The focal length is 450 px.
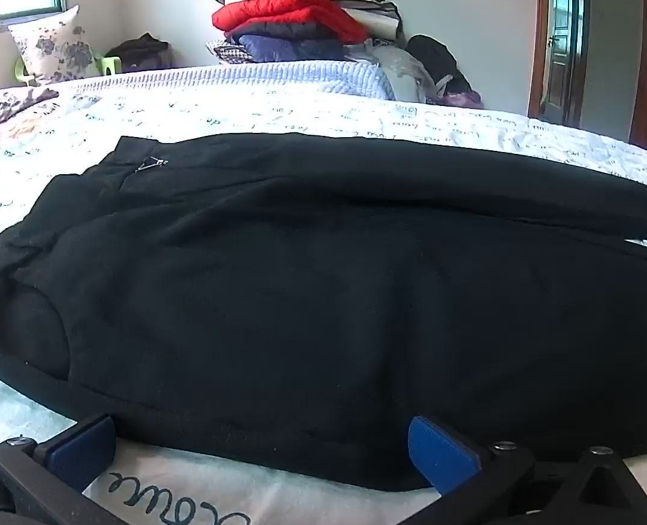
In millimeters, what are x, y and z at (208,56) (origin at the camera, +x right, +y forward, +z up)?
(-744, 2762, 1438)

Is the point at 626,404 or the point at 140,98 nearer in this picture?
the point at 626,404

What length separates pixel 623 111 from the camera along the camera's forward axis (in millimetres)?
3420

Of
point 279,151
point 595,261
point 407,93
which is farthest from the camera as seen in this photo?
point 407,93

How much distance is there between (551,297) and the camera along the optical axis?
215 millimetres

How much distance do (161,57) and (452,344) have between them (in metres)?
3.137

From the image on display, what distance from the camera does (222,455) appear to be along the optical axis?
137mm

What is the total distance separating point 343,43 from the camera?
1.969 metres

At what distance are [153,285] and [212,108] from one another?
52.9 centimetres

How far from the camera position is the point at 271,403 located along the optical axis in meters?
0.154

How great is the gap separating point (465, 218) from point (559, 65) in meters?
4.426

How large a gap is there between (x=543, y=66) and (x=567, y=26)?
75.70 inches

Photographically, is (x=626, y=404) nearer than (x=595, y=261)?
Yes

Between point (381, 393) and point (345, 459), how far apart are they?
3.1cm

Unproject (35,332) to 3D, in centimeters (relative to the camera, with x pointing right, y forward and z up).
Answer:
(-13.4, 17.5, -3.0)

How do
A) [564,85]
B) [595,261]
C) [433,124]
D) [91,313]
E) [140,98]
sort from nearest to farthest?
[91,313], [595,261], [433,124], [140,98], [564,85]

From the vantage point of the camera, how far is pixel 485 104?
2.458 m

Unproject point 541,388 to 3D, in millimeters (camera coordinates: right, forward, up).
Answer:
(92, 164, -49)

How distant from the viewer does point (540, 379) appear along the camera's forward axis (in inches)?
6.59

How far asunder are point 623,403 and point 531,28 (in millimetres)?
2712

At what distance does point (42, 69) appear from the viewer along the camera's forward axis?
2.040 metres

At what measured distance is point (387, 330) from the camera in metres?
0.183

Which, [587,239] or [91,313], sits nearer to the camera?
[91,313]
